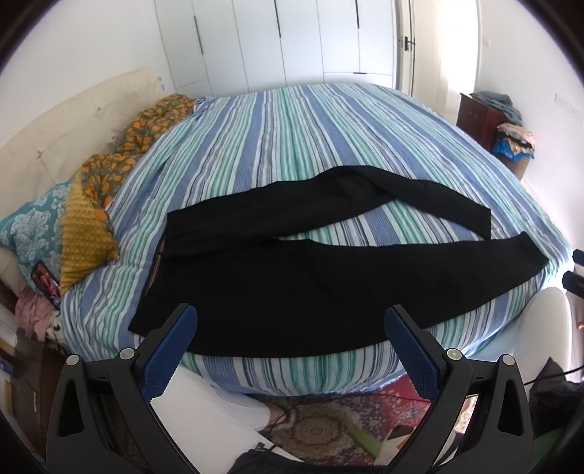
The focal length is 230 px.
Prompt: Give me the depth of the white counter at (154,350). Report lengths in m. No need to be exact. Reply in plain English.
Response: There isn't a white counter in this view.

Prompt: Do you have the striped bed in sight?
Response: Yes

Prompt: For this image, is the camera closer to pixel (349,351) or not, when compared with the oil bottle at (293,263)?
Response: I don't see any oil bottle in this image.

